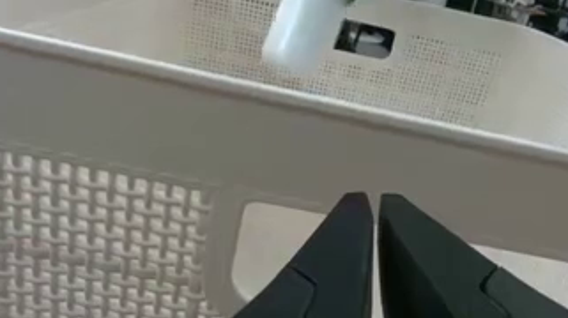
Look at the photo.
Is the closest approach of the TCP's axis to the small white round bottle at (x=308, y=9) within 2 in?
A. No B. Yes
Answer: B
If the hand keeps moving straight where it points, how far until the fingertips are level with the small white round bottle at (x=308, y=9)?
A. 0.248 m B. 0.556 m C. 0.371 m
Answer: A
